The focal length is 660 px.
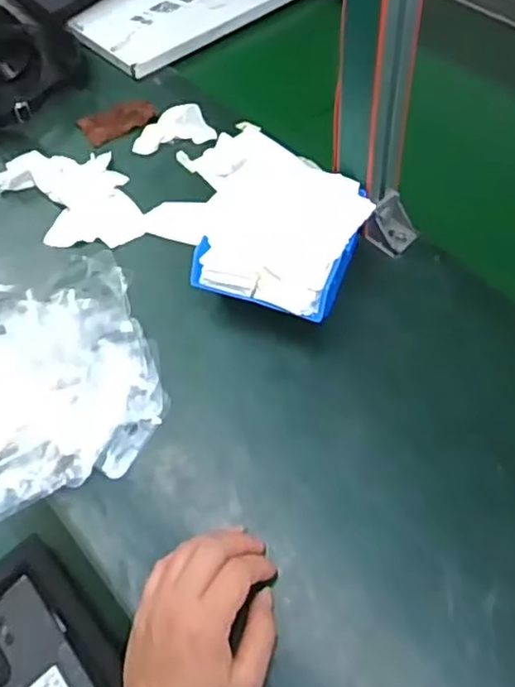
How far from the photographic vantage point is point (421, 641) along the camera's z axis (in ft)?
1.521

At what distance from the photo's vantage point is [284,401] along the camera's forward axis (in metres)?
0.563

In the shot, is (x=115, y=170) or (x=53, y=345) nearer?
(x=53, y=345)

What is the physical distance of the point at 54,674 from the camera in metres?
0.680

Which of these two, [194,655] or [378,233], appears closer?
[194,655]

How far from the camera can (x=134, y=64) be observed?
2.571 feet

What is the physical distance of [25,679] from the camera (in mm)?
683

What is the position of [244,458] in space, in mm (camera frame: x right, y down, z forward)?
(-9, 86, 542)

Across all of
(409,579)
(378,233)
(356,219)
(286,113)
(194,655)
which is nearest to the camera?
(194,655)

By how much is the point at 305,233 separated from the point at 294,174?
0.105 m

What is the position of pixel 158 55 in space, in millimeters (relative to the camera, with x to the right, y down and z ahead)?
(-128, -369, 800)

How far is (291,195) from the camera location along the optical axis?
2.078ft

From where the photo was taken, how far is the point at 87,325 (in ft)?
1.920

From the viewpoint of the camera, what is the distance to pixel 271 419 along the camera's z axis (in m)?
0.557

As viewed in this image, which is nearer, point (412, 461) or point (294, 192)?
point (412, 461)

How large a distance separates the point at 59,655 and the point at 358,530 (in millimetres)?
350

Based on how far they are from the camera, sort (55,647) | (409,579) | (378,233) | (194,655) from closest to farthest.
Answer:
(194,655) < (409,579) < (378,233) < (55,647)

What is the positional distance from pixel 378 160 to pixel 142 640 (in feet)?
1.306

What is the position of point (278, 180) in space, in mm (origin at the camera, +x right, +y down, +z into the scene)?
(21, -169, 659)

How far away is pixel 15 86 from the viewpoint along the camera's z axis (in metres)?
0.791

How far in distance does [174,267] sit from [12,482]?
22.5cm

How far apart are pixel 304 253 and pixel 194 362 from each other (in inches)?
5.34

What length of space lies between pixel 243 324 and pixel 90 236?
0.188m
